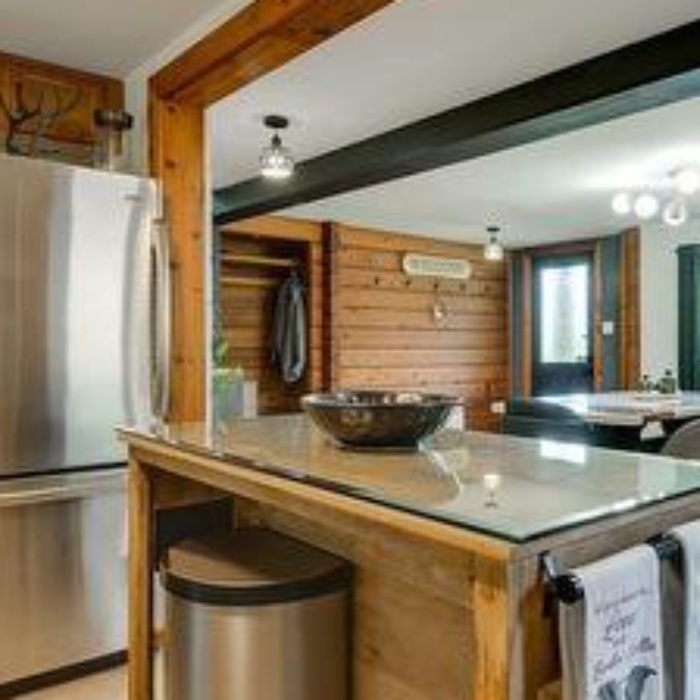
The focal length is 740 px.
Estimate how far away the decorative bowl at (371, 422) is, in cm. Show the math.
Edges: (301, 404), (458, 404)
Physical span ≈ 33.0 cm
Span in the image = 458 − 301 = 157 px
Depth = focal length × physical span / span in the image = 740 × 33.0 / 157 = 155.5 cm
